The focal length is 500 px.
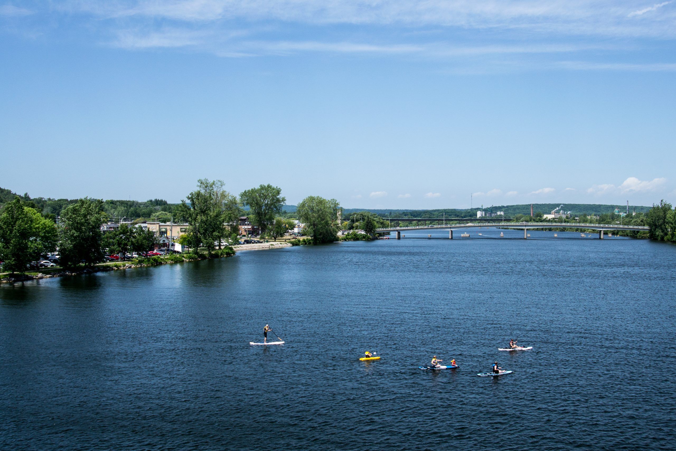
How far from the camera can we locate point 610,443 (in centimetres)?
3166

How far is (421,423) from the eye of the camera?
34094 millimetres

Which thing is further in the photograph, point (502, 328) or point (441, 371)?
point (502, 328)

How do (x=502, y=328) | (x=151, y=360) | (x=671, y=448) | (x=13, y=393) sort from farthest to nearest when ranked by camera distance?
(x=502, y=328) → (x=151, y=360) → (x=13, y=393) → (x=671, y=448)

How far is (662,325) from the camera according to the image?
58875 millimetres

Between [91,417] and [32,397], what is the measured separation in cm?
659

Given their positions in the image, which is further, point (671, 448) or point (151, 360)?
point (151, 360)

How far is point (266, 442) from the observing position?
104 feet

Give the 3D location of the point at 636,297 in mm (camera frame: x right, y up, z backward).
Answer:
(46091, -11181, -77500)

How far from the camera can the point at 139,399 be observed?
1473 inches

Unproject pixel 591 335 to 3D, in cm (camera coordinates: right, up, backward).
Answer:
(2755, -1199, -5447)

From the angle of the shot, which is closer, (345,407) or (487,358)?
(345,407)

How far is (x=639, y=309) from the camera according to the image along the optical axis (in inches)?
2699

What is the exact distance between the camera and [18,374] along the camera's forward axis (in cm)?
4197

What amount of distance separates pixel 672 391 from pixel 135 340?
1935 inches

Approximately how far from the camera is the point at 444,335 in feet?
177

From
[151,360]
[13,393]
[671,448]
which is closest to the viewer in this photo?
[671,448]

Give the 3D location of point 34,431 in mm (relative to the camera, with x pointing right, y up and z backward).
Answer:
(-19843, -13441, -32812)

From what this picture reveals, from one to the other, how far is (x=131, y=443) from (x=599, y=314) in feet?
190

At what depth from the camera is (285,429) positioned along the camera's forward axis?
33.2 metres

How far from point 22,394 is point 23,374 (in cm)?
448

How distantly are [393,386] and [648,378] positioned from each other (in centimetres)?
2143

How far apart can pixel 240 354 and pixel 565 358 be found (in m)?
30.7
